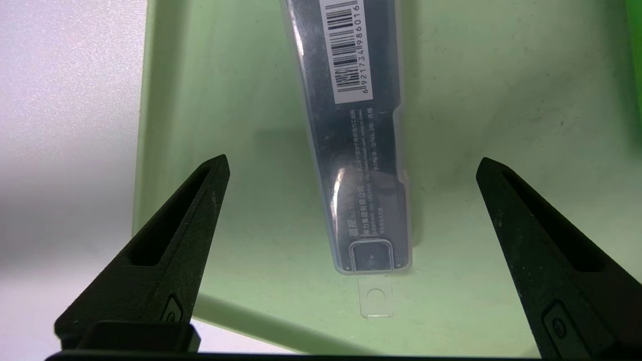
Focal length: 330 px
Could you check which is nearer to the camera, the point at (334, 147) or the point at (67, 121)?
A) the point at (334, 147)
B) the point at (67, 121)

A

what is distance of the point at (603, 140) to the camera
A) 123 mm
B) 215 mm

A

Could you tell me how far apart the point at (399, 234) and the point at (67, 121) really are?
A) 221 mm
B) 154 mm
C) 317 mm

B

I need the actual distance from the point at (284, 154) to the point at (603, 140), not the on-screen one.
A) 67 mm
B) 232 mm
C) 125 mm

C

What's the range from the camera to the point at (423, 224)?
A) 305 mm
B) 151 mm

B

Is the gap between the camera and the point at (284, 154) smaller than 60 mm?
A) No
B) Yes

A

